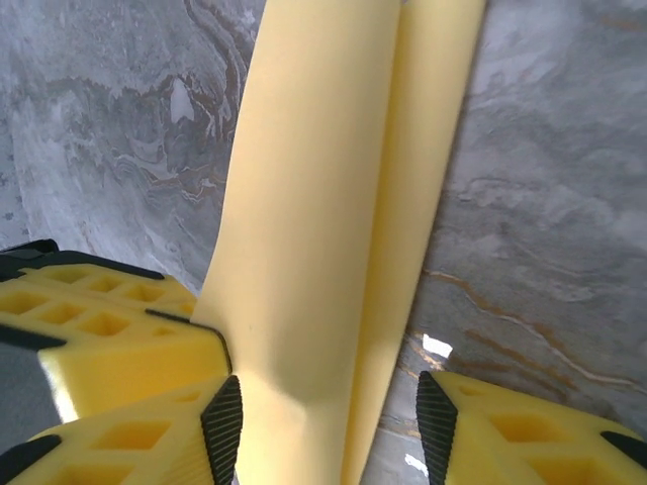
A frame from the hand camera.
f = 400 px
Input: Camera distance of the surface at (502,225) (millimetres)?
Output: It's about 78 millimetres away.
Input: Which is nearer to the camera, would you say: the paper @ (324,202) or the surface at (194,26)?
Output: Pretty sure it's the paper @ (324,202).
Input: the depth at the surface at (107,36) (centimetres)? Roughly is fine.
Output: Looks like 21 centimetres.
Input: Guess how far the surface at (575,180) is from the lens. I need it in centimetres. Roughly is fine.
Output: That's 7 centimetres.
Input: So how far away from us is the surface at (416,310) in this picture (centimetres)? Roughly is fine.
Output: That's 10 centimetres.
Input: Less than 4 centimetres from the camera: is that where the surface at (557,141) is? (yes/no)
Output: No
